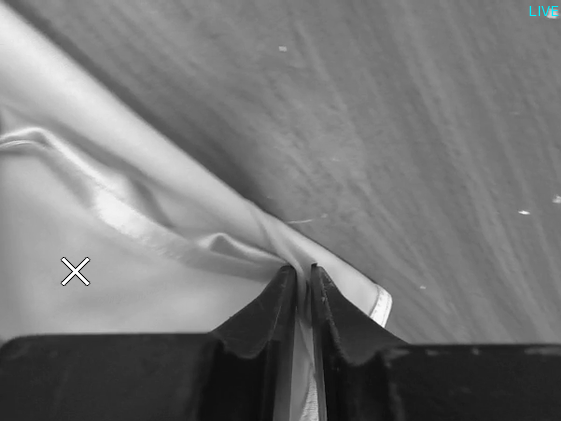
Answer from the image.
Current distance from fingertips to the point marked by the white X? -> about 8.5 centimeters
